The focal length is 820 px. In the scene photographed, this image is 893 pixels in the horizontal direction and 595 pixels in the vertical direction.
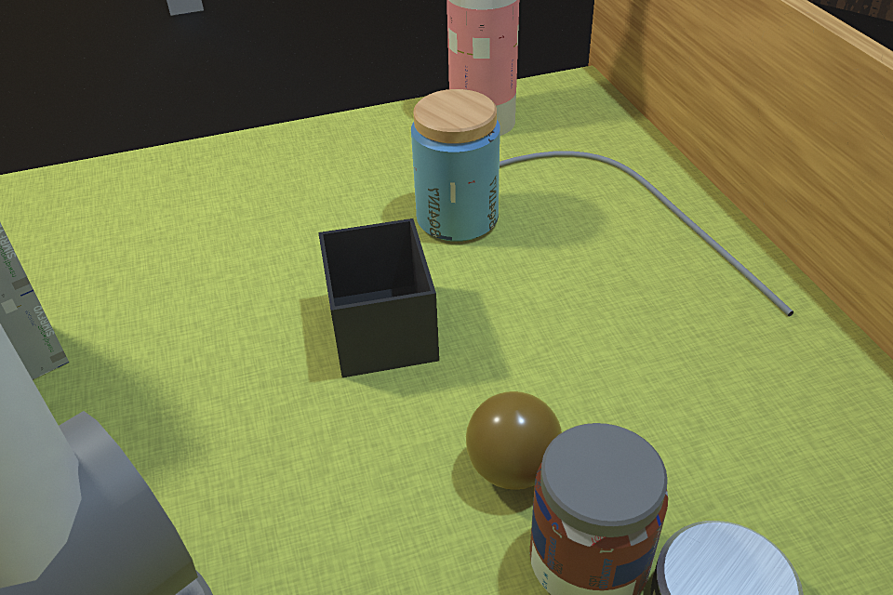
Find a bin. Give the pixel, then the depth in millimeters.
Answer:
[374, 276], 724 millimeters

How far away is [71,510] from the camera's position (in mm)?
368

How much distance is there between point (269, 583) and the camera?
1.745 feet

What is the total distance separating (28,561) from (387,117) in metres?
0.708

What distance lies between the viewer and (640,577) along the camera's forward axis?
49.4 centimetres

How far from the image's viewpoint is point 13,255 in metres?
0.605

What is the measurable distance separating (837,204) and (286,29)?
2.441 meters

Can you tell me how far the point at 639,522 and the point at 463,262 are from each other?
0.365m

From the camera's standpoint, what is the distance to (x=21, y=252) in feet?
2.615

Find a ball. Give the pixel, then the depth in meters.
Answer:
(511, 438), 0.538 meters

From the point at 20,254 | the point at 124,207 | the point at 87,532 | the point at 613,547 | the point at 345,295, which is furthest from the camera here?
the point at 124,207

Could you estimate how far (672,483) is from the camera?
580 mm

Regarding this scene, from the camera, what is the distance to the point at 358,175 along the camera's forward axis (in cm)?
88.1

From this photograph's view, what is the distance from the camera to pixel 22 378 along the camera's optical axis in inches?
13.49

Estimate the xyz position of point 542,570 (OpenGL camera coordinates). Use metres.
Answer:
(0.060, -0.170, -0.508)

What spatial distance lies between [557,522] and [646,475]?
0.058 m

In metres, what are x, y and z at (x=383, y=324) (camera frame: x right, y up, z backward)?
(-0.049, -0.021, -0.634)

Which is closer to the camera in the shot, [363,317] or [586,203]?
[363,317]

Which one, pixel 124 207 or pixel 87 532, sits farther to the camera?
pixel 124 207
